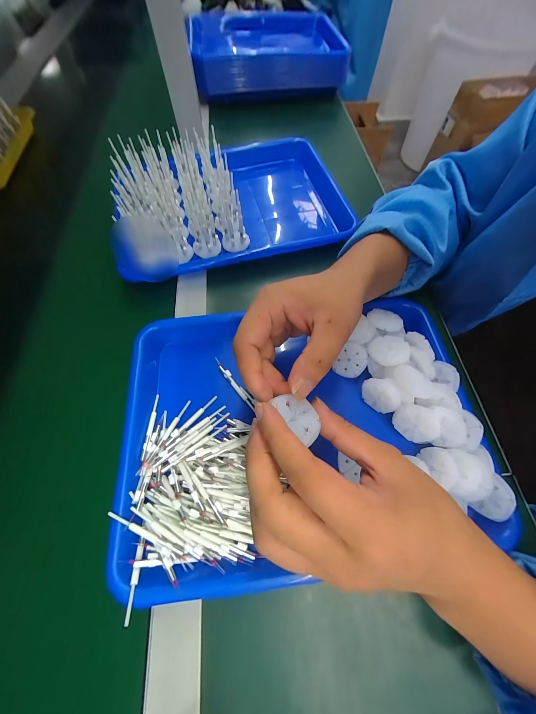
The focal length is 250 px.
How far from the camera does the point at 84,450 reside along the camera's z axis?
713mm

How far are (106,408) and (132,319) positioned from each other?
28.7 centimetres

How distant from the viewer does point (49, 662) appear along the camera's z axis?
471 mm

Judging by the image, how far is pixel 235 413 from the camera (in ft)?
0.870

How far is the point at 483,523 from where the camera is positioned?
0.216m

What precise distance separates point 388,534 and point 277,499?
56 mm

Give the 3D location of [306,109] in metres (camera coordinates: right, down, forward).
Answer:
(0.085, -0.543, 0.556)

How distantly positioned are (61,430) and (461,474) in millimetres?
882

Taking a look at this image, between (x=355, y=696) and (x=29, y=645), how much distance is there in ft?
2.085

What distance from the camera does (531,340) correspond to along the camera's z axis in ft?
0.840

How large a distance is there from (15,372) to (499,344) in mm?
965

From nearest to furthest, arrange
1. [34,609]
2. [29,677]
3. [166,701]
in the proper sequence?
[166,701] < [29,677] < [34,609]

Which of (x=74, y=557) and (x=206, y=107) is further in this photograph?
(x=74, y=557)

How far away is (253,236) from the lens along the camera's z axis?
14.83 inches

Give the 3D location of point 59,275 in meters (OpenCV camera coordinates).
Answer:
(-0.502, -0.196, 0.613)

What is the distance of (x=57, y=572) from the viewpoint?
566mm

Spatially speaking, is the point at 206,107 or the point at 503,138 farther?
the point at 206,107

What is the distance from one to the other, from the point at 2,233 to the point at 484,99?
6.141 ft

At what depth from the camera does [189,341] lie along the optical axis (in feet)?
0.946

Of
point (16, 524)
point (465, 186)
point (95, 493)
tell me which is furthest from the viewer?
point (95, 493)

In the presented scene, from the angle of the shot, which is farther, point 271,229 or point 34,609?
point 34,609

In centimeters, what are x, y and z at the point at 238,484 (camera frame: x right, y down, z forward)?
(-2.6, 11.6, 23.2)

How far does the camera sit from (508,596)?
0.468 ft
